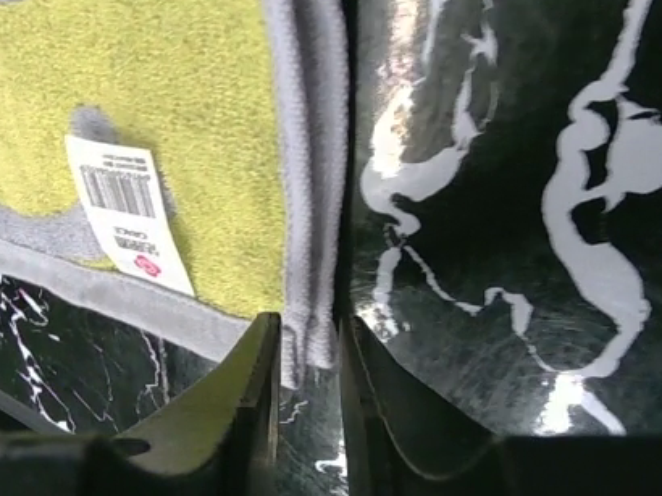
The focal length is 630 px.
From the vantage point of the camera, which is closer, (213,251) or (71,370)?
(213,251)

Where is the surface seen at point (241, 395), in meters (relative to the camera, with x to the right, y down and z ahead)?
(-0.014, 0.023, 0.098)

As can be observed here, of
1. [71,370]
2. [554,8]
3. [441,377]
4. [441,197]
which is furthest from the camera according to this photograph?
[71,370]

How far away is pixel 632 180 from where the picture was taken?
0.378ft

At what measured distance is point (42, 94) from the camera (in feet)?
0.562

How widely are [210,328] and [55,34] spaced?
0.088m

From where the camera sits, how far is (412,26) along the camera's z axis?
4.78 inches

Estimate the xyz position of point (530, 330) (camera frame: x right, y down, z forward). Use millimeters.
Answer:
(44, 18, 141)

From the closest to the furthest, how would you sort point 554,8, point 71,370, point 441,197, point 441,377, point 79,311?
1. point 554,8
2. point 441,197
3. point 441,377
4. point 79,311
5. point 71,370

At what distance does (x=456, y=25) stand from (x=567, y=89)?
0.077ft

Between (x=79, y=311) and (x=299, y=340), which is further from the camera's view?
(x=79, y=311)

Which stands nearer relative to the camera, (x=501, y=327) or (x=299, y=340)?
(x=501, y=327)

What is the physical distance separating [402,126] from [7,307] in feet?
0.674

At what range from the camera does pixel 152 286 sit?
0.616ft

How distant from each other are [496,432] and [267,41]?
0.109 meters

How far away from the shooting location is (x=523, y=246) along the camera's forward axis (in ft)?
0.434

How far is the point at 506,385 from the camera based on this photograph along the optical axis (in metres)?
0.152

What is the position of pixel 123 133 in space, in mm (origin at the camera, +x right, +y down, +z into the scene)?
(-54, -30, 162)

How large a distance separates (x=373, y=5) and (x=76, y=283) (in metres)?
0.138

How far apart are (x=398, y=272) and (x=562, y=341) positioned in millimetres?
40

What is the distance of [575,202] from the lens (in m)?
0.122

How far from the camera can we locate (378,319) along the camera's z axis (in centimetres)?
16.2

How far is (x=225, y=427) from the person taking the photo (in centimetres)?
8.3
